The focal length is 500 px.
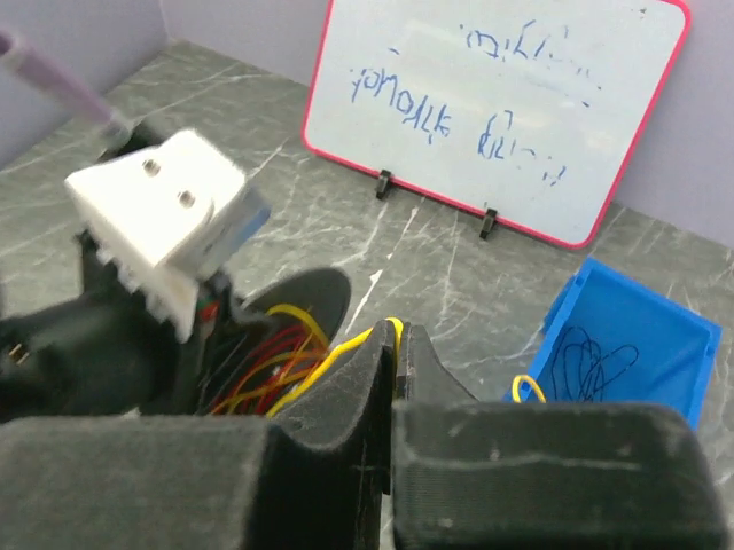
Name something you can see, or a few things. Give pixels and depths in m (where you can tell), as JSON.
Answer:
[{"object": "yellow cable", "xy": [345, 348]}, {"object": "spool", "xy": [305, 304], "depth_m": 0.337}]

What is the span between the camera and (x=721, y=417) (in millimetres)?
529

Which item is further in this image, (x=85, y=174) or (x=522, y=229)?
(x=522, y=229)

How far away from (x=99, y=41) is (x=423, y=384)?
34.35 inches

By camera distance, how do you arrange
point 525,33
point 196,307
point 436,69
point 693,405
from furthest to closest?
point 436,69
point 525,33
point 693,405
point 196,307

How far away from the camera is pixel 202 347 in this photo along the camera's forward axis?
0.741 ft

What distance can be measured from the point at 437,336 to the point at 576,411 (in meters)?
0.552

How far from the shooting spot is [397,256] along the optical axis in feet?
2.097

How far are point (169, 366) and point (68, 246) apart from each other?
0.485m

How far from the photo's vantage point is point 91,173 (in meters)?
0.183

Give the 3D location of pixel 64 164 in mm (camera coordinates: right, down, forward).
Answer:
(-398, -147, 702)

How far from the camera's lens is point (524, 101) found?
0.588m

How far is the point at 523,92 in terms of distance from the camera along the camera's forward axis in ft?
1.919

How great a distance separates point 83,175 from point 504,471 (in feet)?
0.625

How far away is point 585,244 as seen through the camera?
66.1 centimetres

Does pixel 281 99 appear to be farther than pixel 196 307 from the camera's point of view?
Yes

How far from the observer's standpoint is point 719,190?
0.623 m

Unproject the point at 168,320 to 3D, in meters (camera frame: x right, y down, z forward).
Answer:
(-0.081, 0.019, 0.214)
